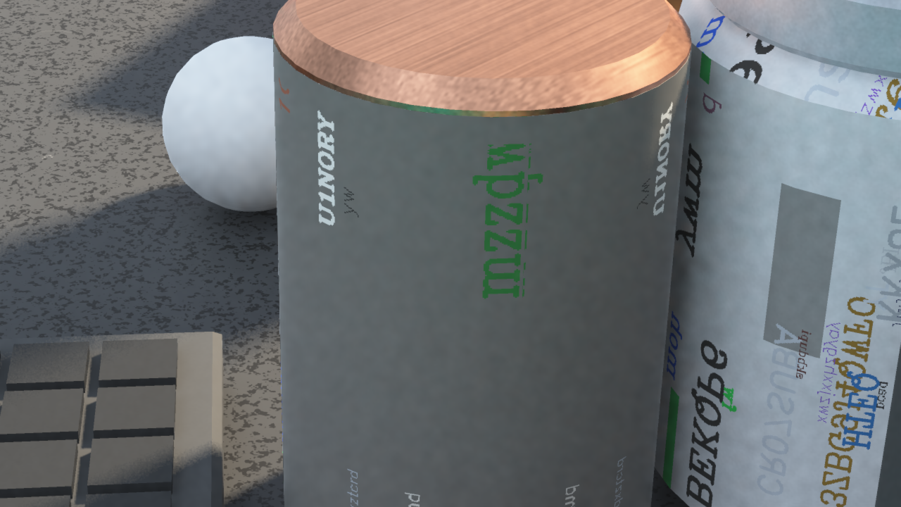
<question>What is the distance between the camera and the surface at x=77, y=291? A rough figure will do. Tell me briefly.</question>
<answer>Around 460 mm.</answer>
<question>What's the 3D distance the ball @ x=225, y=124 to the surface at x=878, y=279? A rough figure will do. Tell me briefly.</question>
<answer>Roughly 197 mm in a straight line.</answer>
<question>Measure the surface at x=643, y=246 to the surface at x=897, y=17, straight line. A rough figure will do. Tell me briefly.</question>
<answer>58 mm</answer>
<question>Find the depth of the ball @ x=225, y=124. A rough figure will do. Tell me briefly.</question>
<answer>Roughly 471 mm.</answer>
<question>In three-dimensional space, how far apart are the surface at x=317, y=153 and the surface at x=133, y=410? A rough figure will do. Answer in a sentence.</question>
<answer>My estimate is 92 mm.</answer>
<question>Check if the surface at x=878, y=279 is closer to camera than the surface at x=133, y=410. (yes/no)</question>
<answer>Yes.</answer>
